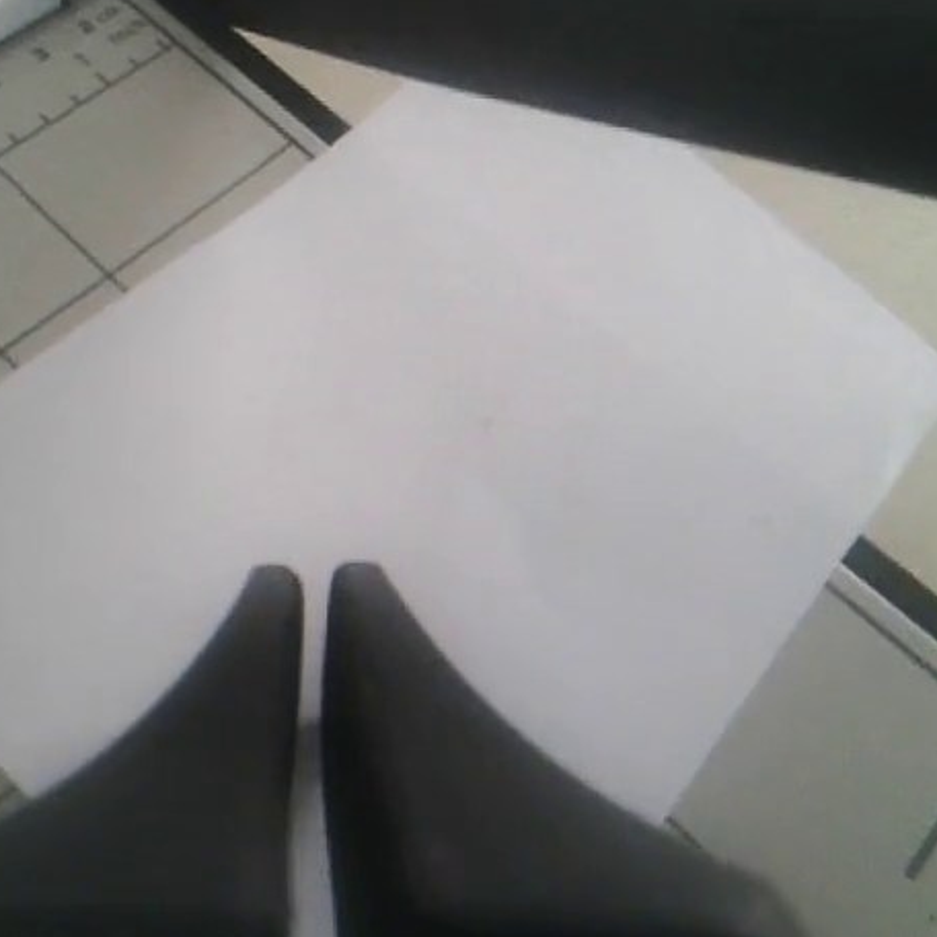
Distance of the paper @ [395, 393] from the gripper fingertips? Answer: about 50 millimeters
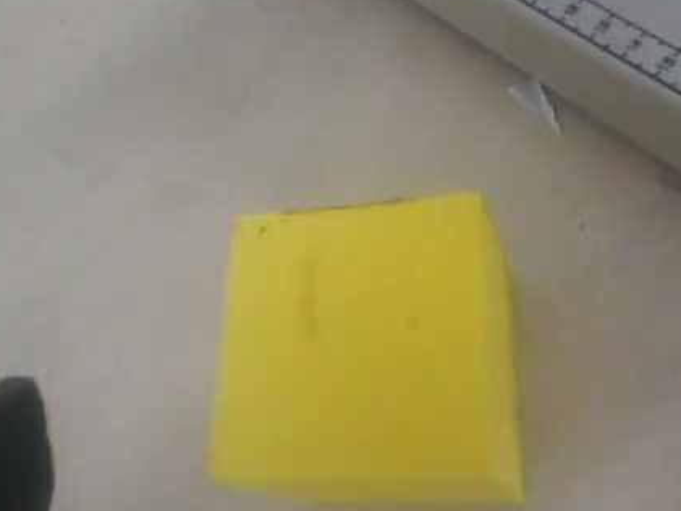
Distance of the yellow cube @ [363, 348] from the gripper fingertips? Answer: about 47 millimeters
